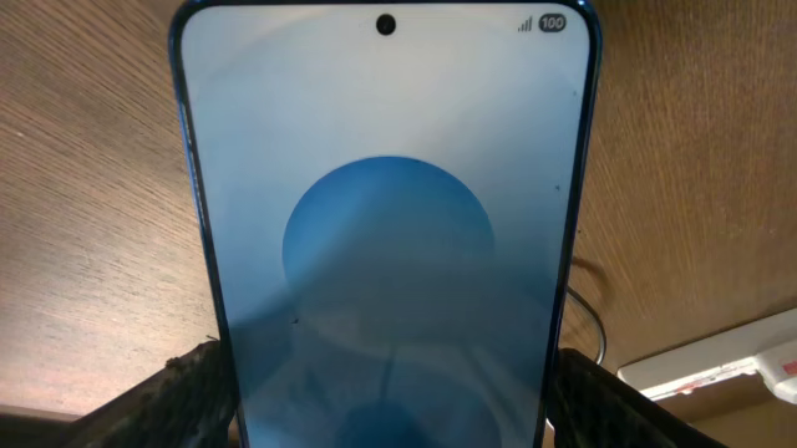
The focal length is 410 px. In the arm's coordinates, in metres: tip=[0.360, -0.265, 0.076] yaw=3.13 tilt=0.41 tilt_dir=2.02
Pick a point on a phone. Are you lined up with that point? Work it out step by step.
Phone: at (386, 117)
Going straight down, the gripper lands at: (395, 367)
Gap right in the image ≈ 0.002 m
Gap up in the image ≈ 0.054 m
Image right, in the arm's axes = (cos(yaw), sin(yaw)) = (cos(3.13), sin(3.13)) = (-1.000, 0.012)
Image up, in the arm's axes = (-sin(yaw), cos(yaw)) = (-0.012, -1.000)
Move = gap right * image right + gap up * image up = 0.002 * (-1.000, 0.012) + 0.054 * (-0.012, -1.000) = (-0.003, -0.054) m
New position = tip + move = (0.360, -0.265) + (-0.003, -0.054) = (0.357, -0.319) m
Distance to move = sqrt((-0.003)^2 + (-0.054)^2) = 0.054 m
Lined up (within 0.02 m)? 0.054 >= 0.02, so no
